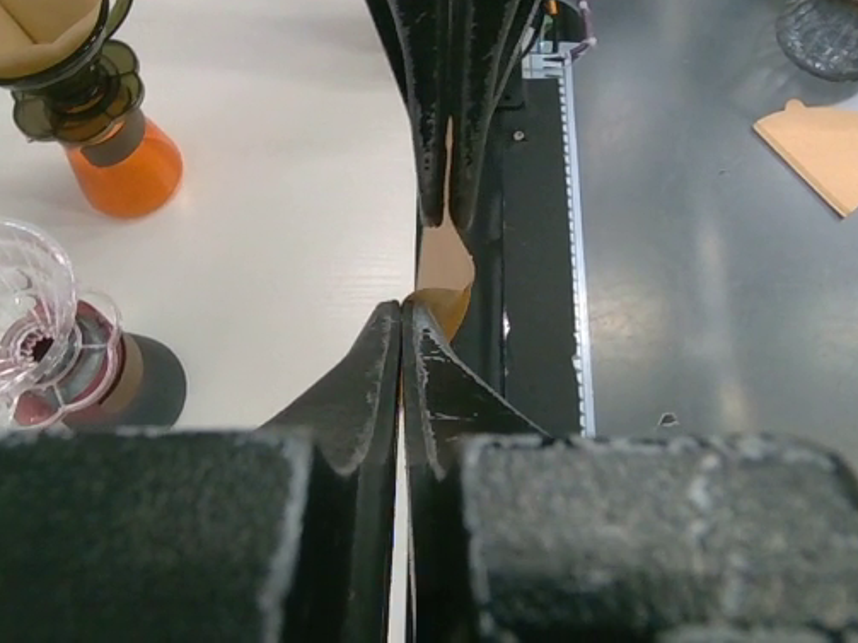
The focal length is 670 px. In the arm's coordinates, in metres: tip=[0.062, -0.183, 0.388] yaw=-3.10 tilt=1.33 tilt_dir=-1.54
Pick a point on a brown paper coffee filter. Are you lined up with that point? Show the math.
Brown paper coffee filter: pixel (5, 2)
Where the gripper would land if it went straight down: (403, 485)
Gap right in the picture: about -0.259 m
Gap up in the picture: about 0.281 m
Picture right, in the arm's axes = (cos(yaw), sin(yaw)) = (cos(-3.10), sin(-3.10)) = (-0.999, -0.042)
Picture up, in the arm's axes = (-sin(yaw), cos(yaw)) = (0.042, -0.999)
Move = gap right * picture right + gap up * picture up = -0.259 * (-0.999, -0.042) + 0.281 * (0.042, -0.999) = (0.271, -0.270) m
New position = tip + move = (0.062, -0.183) + (0.271, -0.270) = (0.333, -0.453) m
Length of the move = sqrt(0.271^2 + (-0.270)^2) = 0.383 m
Lined up (within 0.02 m)? 0.383 >= 0.02, so no
